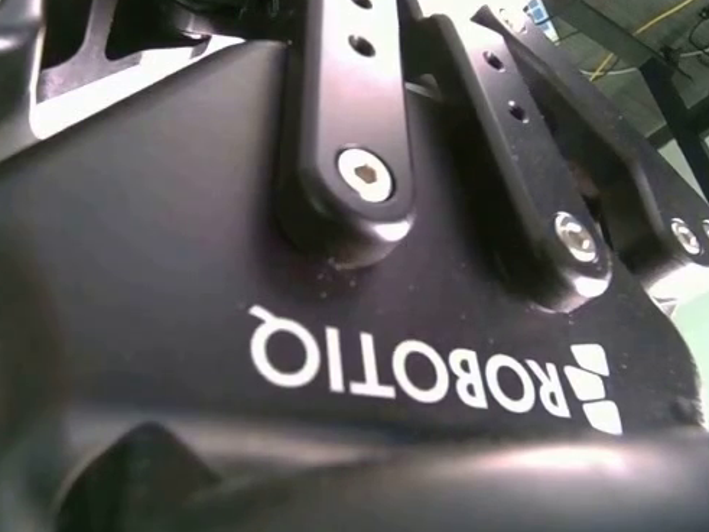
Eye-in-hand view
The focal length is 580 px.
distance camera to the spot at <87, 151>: 7 cm
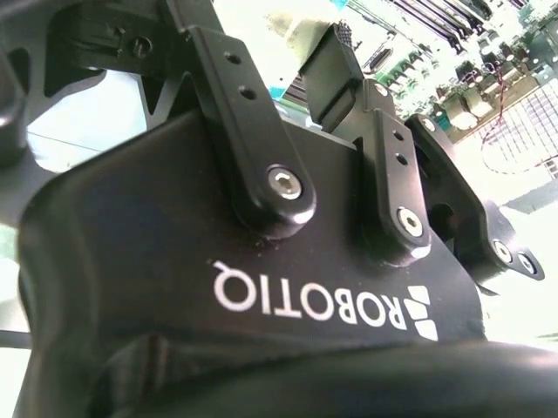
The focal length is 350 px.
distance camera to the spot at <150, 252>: 7 cm
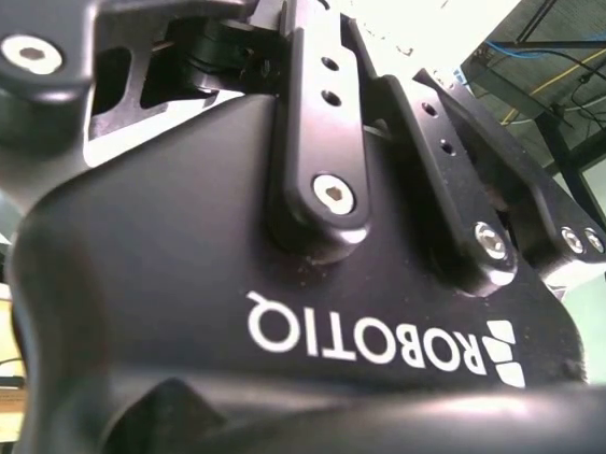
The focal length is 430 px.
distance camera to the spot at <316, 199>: 7 cm
